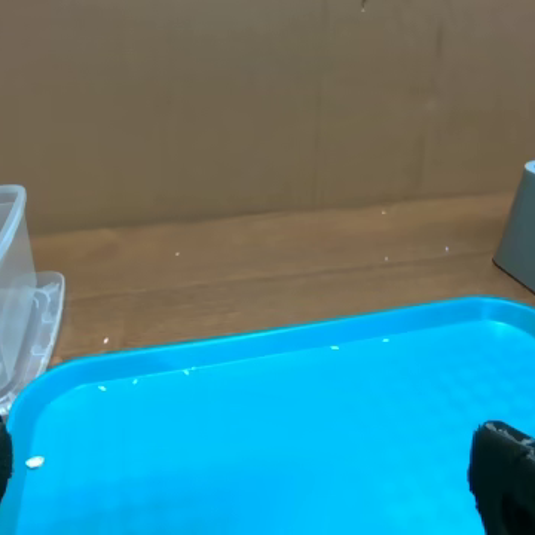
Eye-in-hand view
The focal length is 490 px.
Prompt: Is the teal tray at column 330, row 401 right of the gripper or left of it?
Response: right

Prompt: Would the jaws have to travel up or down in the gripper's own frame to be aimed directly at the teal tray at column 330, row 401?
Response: down

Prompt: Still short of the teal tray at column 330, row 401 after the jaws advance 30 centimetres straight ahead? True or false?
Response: false

